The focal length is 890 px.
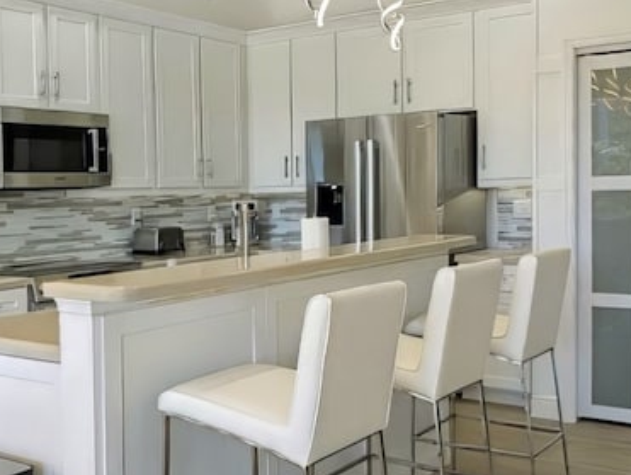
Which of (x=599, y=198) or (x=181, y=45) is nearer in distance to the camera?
(x=599, y=198)

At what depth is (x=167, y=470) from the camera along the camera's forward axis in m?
2.35

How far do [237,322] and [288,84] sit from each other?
3755 mm

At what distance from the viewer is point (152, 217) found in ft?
19.8

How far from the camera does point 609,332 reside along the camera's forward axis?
15.9ft

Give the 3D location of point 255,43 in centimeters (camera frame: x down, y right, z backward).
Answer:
(-137, -43, -640)

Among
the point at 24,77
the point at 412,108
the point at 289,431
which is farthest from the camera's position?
the point at 412,108

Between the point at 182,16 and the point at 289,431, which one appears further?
the point at 182,16

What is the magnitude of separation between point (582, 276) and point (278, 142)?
2406 mm

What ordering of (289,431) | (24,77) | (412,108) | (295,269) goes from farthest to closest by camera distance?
(412,108), (24,77), (295,269), (289,431)

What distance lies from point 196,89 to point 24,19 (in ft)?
4.69

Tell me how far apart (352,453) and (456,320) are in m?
0.86

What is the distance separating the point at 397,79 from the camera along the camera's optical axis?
228 inches

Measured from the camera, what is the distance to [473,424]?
476 cm

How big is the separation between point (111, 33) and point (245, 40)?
138cm

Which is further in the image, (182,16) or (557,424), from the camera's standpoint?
(182,16)

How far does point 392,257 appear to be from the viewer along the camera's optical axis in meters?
3.47

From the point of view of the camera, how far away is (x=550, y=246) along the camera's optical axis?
4.92 metres

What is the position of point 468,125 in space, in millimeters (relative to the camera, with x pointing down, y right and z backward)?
(-677, 926, -5496)

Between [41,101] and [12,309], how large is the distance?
1.20 metres

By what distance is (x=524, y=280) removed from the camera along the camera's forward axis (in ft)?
11.1

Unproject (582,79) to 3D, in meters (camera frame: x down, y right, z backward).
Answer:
(-0.84, 1.42, -4.87)

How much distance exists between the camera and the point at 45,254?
5206 mm
